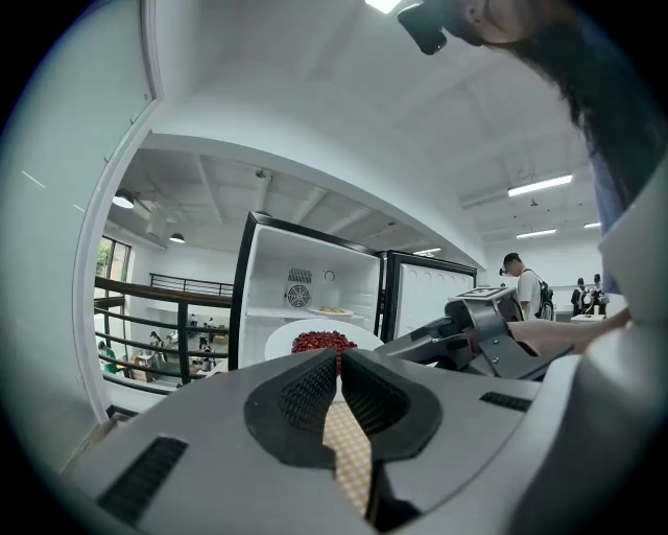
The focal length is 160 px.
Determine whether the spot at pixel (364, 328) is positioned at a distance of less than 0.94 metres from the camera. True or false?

True.

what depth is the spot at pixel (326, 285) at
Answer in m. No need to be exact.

0.62

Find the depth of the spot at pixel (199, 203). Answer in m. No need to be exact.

3.59

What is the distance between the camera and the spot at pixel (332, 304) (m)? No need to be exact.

0.63

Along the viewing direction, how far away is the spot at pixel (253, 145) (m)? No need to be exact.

1.02

